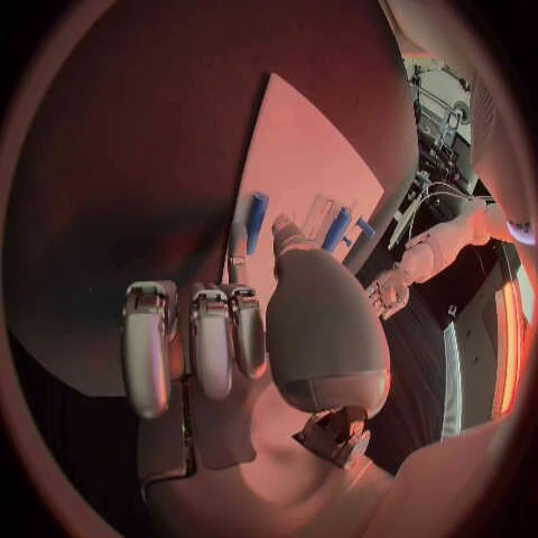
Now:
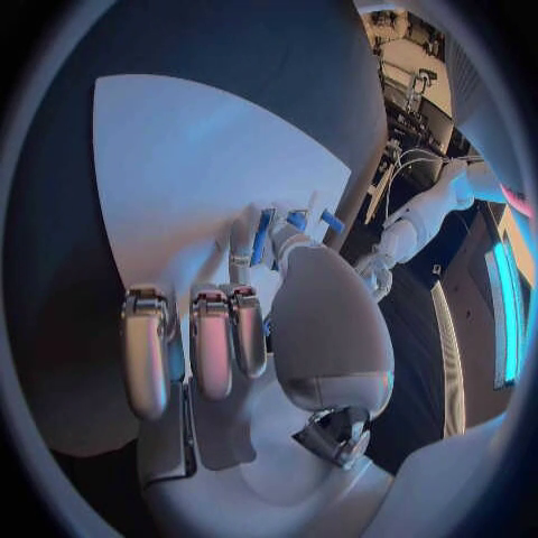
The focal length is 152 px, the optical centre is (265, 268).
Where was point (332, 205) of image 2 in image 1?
[365, 216]
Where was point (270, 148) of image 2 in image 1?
[337, 157]
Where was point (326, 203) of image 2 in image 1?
[362, 212]
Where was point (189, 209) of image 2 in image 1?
[288, 179]
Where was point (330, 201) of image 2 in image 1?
[364, 211]
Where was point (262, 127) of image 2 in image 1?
[336, 142]
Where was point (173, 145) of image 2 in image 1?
[293, 134]
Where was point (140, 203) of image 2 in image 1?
[266, 160]
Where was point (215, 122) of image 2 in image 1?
[315, 130]
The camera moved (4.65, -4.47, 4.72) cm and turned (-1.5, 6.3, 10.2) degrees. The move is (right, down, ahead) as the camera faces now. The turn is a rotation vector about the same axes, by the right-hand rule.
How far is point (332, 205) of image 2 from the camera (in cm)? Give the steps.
In image 1: (365, 216)
Lens distortion: too large to triangulate
Estimated depth ≈ 29.6 cm
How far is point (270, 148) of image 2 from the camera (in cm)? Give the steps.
In image 1: (337, 157)
Lens distortion: too large to triangulate
Estimated depth ≈ 11.7 cm
